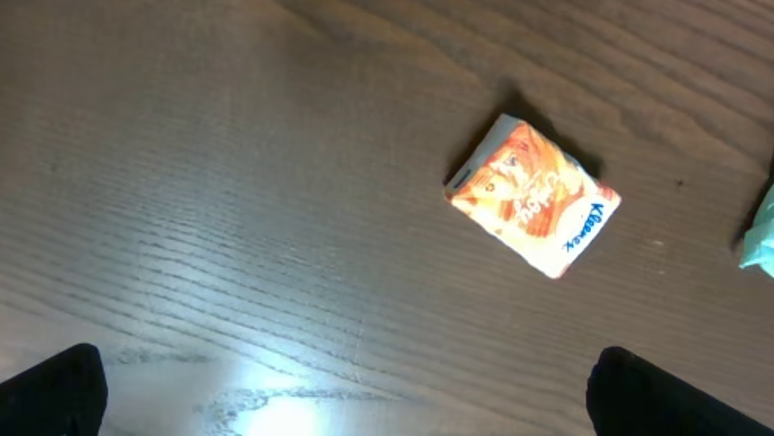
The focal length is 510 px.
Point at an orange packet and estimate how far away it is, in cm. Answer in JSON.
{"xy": [522, 188], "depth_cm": 24.7}
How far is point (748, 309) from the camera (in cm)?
30.1
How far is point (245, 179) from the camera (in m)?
0.266
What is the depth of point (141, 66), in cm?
25.3
